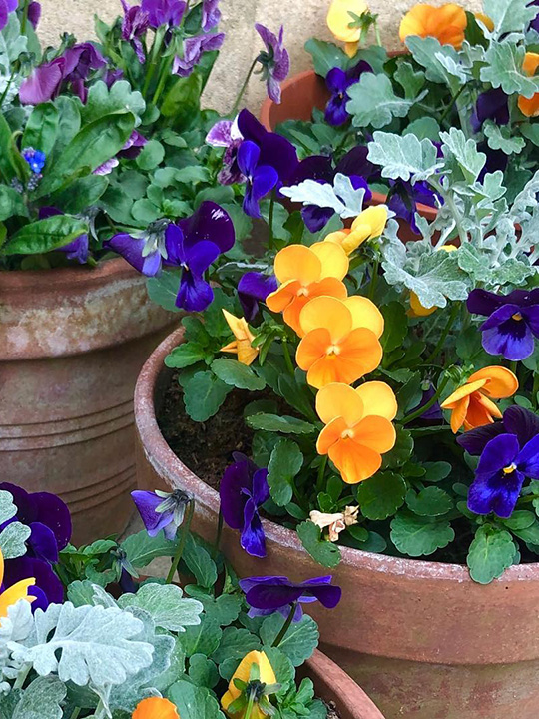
- How long does the orange viola flower at column 356, row 427 measure from end to end?
(A) 0.9in
(B) 1.9in
- (B)
- Would a 3.1in slot accommodate the orange viola flower at column 356, row 427 widthwise?
(A) No
(B) Yes
- (B)
- What would a ruler say the purple pansy flower at column 245, row 501 is, lengthwise?
(A) 2.1in
(B) 3.7in
(C) 1.2in
- (A)
